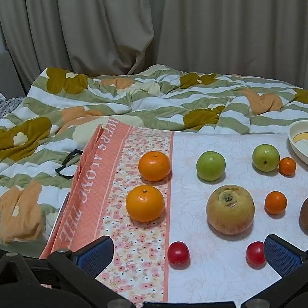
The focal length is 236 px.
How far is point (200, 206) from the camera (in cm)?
38.5
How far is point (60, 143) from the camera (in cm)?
80.8
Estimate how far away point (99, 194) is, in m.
0.403
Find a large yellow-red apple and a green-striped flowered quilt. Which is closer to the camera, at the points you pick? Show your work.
Large yellow-red apple: at (230, 209), depth ≈ 31.3 cm
Green-striped flowered quilt: at (94, 113), depth ≈ 95.5 cm
Compare the depths: 31.3 < 95.5
Closer: large yellow-red apple
